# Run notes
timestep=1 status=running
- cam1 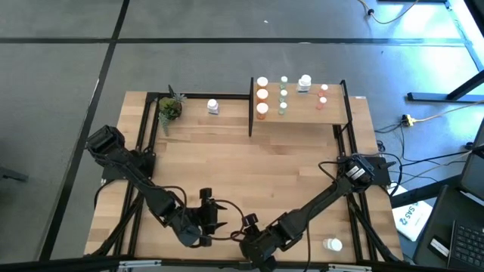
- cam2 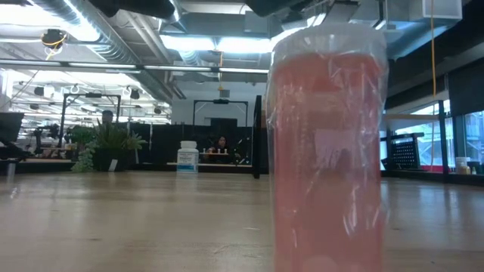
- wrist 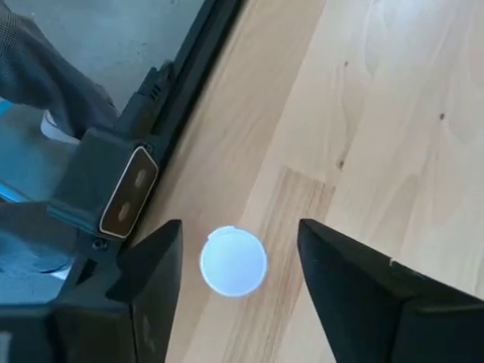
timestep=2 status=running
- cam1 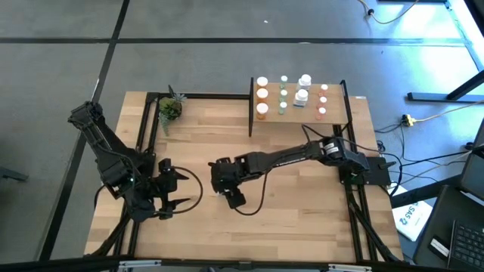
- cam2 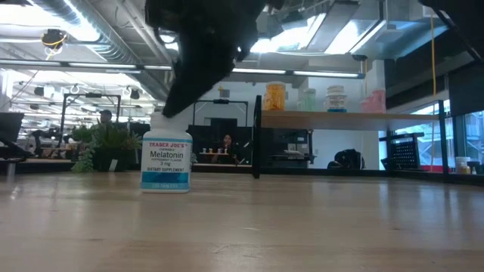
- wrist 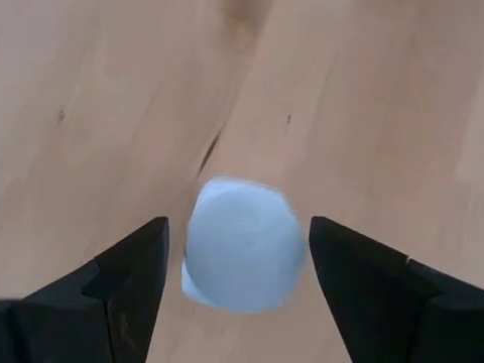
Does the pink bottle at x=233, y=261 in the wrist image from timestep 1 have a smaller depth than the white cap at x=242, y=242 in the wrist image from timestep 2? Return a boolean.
false

